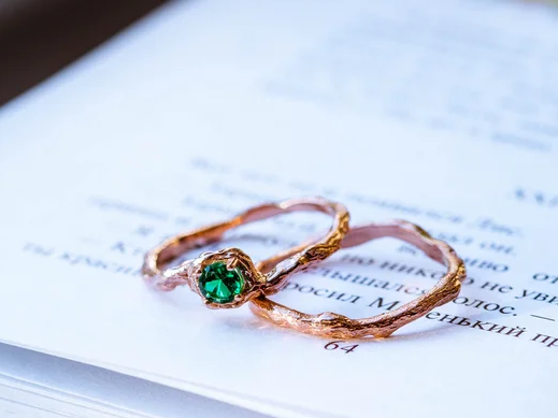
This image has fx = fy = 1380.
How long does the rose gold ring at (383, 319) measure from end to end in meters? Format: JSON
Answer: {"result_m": 0.020}
